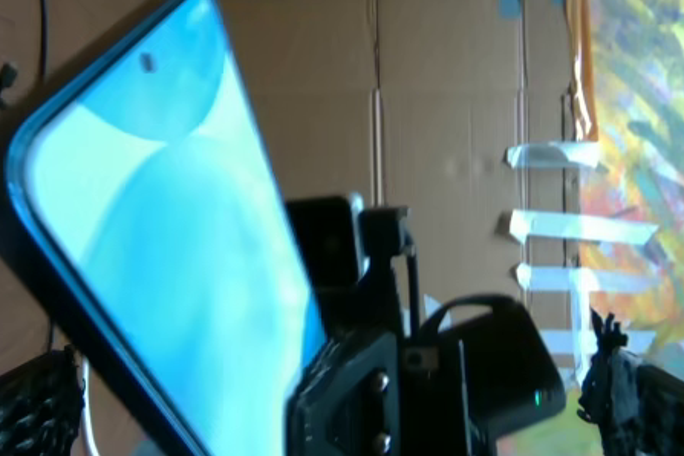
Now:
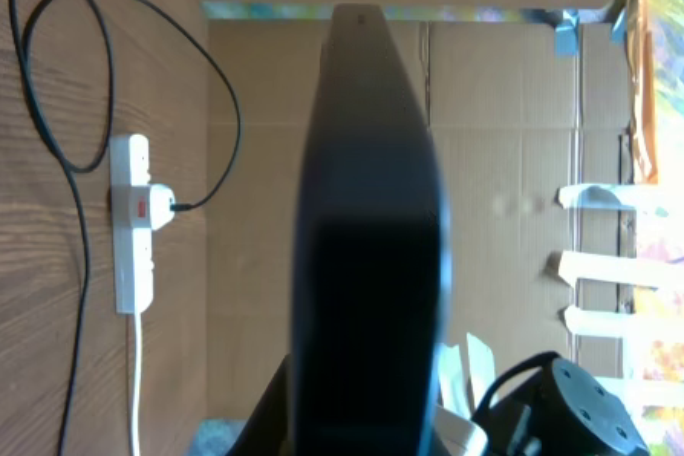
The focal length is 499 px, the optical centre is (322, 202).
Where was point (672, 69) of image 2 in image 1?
[607, 31]
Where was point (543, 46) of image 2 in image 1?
[488, 9]
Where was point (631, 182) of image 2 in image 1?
[573, 140]
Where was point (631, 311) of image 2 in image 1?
[577, 265]
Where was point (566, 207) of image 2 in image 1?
[514, 167]
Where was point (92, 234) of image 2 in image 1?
hidden
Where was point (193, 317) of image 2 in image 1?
hidden
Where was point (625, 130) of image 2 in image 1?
[566, 91]
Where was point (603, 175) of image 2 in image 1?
[547, 134]
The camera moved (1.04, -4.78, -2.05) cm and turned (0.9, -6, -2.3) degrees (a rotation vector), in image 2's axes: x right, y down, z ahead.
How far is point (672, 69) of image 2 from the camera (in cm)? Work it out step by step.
In image 1: (607, 31)
Lens distortion: small
With the camera's turn undone = (607, 31) rotated by (-0.9, 6, 2.3) degrees = (686, 41)
Disparity in y = 41 - 69 = -28 px
Pixels from centre = 41 - 202 = -161 px
Depth = (focal length · move down - pixels from centre · move ahead) / disparity = (499 · (-4.78) - (-161) · (-2.05)) / (-28) = (-2385.22 - 330.05) / (-28) = -2715.27 / (-28) = 97.0 cm
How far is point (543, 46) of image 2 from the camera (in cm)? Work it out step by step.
In image 1: (488, 9)
Lens distortion: small
With the camera's turn undone = (488, 9) rotated by (-0.9, 6, 2.3) degrees = (555, 18)
Disparity in y = 18 - 46 = -28 px
Pixels from centre = 18 - 202 = -184 px
Depth = (focal length · move down - pixels from centre · move ahead) / disparity = (499 · (-4.78) - (-184) · (-2.05)) / (-28) = (-2385.22 - 377.2) / (-28) = -2762.42 / (-28) = 98.7 cm
